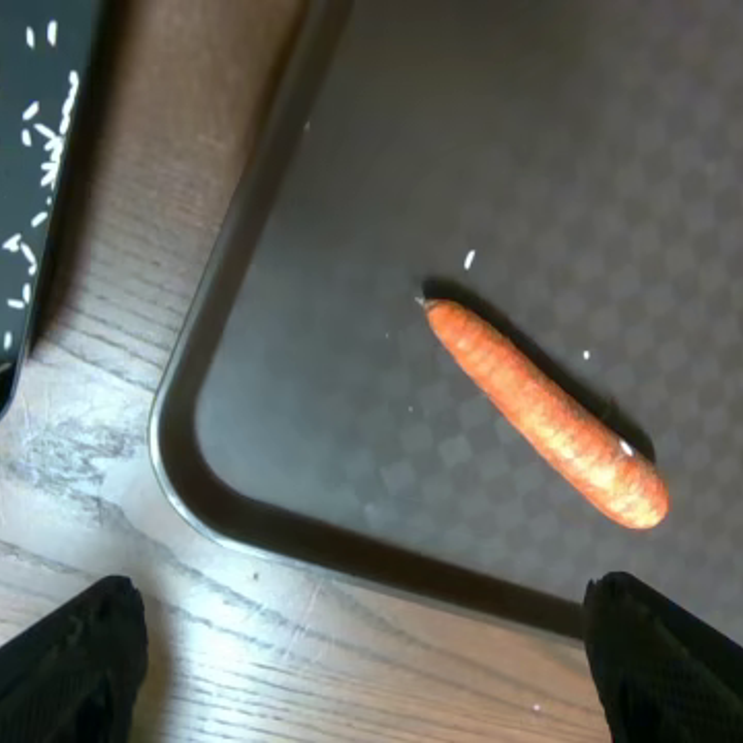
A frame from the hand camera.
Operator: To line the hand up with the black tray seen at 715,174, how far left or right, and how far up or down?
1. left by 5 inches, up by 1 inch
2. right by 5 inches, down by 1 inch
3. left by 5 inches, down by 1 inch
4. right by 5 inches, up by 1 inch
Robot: 4.
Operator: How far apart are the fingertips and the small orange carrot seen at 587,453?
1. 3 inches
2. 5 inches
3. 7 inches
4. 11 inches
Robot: 3.
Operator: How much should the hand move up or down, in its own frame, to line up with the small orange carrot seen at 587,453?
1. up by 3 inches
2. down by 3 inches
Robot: 2.
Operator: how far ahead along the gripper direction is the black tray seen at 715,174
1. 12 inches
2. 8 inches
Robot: 2.
